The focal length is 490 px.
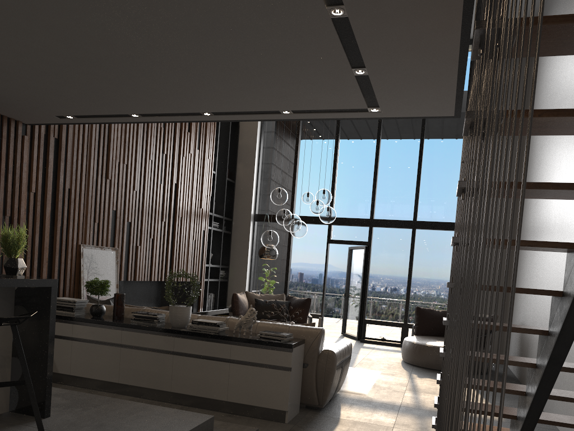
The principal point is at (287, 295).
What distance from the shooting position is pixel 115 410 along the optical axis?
348 centimetres

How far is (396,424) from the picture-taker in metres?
4.50

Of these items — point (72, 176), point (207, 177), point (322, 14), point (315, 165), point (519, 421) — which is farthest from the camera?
point (315, 165)

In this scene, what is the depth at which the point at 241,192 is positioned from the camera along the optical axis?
10.7m

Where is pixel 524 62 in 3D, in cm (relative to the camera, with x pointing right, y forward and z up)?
(434, 894, 424)

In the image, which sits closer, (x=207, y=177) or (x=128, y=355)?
(x=128, y=355)

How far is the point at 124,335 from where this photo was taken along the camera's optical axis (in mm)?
4731

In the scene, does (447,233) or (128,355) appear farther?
(447,233)

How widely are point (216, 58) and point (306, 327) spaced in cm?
245

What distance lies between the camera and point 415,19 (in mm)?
2498

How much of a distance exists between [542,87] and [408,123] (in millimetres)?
2793

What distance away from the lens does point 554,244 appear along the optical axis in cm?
225

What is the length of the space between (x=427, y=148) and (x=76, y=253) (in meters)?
6.96

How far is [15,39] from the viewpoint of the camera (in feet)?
10.2

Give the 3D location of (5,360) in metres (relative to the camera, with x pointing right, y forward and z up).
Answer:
(-1.85, 3.22, -0.42)

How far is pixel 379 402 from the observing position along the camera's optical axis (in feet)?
17.3

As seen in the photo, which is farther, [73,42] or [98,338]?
[98,338]

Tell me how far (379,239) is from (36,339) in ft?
25.8

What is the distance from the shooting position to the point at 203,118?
4481mm

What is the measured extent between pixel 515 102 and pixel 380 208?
363 inches

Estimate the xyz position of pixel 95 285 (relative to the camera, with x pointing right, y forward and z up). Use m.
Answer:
(-1.95, 4.99, 0.10)

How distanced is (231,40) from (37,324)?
2146 millimetres

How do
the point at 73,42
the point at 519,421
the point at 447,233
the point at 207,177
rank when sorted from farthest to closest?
the point at 447,233 > the point at 207,177 > the point at 519,421 > the point at 73,42
